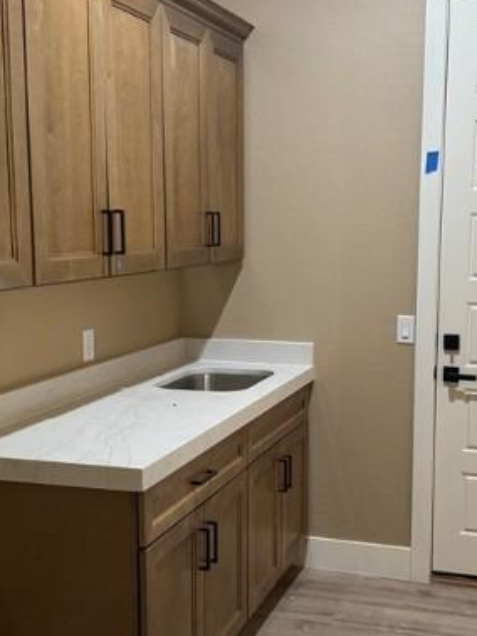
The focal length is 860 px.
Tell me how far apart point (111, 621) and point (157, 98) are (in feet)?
5.65

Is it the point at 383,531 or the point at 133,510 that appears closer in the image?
the point at 133,510

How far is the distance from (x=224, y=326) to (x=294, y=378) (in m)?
0.54

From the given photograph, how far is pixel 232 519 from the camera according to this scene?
288 cm

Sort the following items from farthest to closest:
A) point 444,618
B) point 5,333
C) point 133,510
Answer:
point 444,618
point 5,333
point 133,510

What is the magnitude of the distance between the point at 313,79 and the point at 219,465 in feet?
5.84

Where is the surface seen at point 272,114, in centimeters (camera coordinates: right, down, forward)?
(15, -87, 373)

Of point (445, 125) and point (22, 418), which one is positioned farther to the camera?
point (445, 125)

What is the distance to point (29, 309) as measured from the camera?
112 inches

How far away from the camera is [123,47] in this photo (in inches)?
110

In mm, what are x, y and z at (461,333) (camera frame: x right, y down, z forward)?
(933, 64, 3537)

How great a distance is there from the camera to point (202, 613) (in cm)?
263

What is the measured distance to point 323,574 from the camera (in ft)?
12.4

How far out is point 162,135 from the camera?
3.05 meters

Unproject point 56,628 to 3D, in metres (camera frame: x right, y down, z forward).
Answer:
(-0.49, 0.85, 2.34)

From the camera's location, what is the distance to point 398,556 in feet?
12.1

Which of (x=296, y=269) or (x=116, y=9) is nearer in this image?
(x=116, y=9)

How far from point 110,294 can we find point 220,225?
1.81 ft

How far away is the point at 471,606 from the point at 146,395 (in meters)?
1.59

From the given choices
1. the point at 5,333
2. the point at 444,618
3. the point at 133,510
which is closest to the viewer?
the point at 133,510

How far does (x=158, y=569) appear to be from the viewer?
2.33 metres

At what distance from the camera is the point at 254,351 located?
3844mm

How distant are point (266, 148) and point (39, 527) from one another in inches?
80.4
